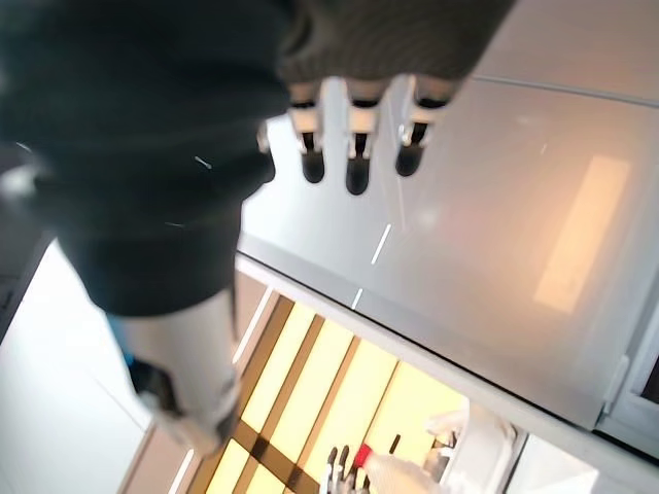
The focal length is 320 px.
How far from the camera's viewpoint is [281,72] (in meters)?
0.06

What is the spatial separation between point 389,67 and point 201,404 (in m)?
0.10

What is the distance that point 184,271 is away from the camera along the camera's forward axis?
0.231ft

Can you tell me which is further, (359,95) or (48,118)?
(359,95)

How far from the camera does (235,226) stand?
0.07 m

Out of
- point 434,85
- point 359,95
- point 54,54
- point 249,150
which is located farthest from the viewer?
point 359,95

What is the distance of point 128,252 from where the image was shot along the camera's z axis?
2.57 inches

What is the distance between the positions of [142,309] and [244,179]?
3.8cm

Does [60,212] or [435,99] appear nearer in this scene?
[60,212]

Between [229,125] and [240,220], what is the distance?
0.072 feet

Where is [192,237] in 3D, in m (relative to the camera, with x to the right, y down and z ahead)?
(-0.025, -0.005, 0.067)

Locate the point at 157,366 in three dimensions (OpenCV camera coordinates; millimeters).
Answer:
(-40, 26, 83)

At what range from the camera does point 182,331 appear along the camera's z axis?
0.257 feet

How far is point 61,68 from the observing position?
4.4 cm

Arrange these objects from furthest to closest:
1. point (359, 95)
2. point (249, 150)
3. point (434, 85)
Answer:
point (359, 95)
point (434, 85)
point (249, 150)

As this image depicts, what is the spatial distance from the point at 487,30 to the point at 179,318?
0.306 ft

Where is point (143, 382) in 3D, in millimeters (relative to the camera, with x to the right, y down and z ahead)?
(-45, 31, 85)

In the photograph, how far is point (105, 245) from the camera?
2.51 inches

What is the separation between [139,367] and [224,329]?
2.3 cm

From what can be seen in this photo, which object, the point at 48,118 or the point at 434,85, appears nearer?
the point at 48,118

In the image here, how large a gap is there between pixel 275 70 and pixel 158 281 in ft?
0.16

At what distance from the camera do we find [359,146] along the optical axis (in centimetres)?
16.3

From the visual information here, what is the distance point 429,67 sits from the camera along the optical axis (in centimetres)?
7.6
